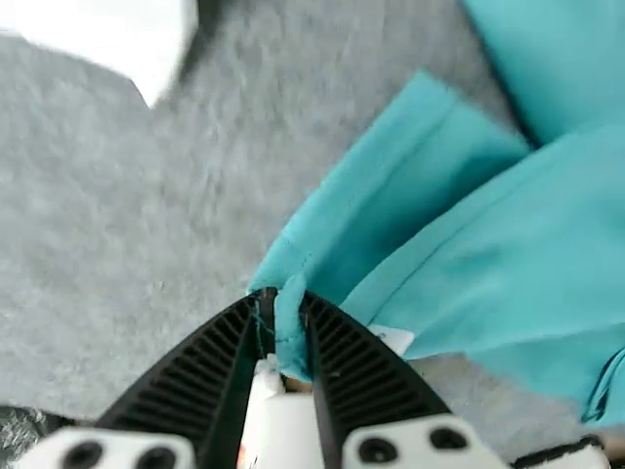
pixel (390, 130) observed depth (cm) ... 16.6
camera-nearest of pixel (140, 244) and pixel (68, 407) ... pixel (140, 244)
pixel (428, 405)/pixel (31, 168) farther from lens ... pixel (31, 168)
d(pixel (57, 108), pixel (390, 130)) (cm) ... 13.2
range to pixel (297, 112) (cm) ... 17.8
camera-to-pixel (57, 108) distance (cm) ... 17.8
3D dist pixel (140, 244) to pixel (68, 407) (cm) ... 14.4
